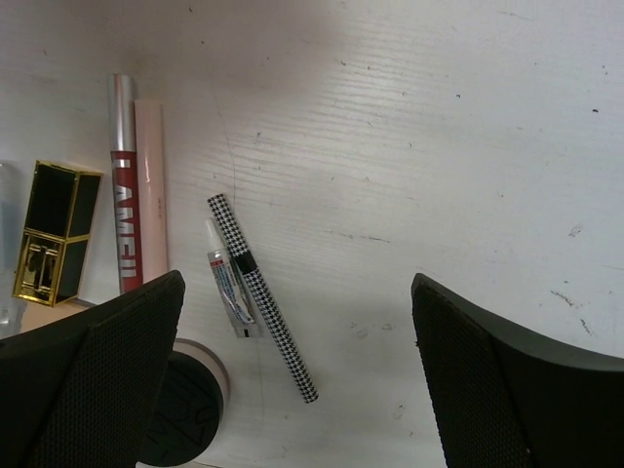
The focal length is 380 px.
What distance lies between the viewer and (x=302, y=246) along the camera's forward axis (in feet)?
0.707

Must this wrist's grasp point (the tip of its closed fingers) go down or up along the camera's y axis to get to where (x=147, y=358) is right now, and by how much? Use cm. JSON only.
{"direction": "down", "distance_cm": 2.0}

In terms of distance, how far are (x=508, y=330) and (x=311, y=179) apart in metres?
0.140

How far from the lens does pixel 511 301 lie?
219 mm

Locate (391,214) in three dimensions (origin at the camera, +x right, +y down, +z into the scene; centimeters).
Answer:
(4.4, -1.4, 21.3)

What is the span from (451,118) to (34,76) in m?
0.228

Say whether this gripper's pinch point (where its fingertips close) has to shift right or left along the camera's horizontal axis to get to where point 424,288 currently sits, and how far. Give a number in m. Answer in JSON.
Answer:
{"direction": "right", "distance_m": 0.045}

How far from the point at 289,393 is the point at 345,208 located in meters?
0.114

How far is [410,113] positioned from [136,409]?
185mm

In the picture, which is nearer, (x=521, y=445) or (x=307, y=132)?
(x=521, y=445)

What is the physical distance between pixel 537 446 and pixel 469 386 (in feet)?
0.085

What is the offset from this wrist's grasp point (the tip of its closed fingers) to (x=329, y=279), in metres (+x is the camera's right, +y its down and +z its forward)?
(0.016, 0.006, 0.068)

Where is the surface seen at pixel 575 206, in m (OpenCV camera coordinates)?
(0.148, -0.019, 0.213)

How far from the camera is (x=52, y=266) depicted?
197 mm

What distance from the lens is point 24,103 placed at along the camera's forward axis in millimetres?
207

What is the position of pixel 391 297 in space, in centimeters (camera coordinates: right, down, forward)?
(4.5, 3.3, 21.9)

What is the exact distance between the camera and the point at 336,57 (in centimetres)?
20.4

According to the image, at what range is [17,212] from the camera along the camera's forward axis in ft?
0.699

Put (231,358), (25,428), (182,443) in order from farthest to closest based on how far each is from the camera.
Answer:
1. (231,358)
2. (182,443)
3. (25,428)

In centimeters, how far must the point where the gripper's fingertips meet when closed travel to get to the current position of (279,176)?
8.1

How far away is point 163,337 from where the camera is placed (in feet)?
0.426

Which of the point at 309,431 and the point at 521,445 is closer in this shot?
the point at 521,445

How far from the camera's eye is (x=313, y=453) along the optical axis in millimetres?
230

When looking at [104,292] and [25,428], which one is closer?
[25,428]

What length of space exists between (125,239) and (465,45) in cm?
21.1

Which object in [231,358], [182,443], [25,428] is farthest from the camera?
[231,358]

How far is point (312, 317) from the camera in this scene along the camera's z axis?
0.220 m
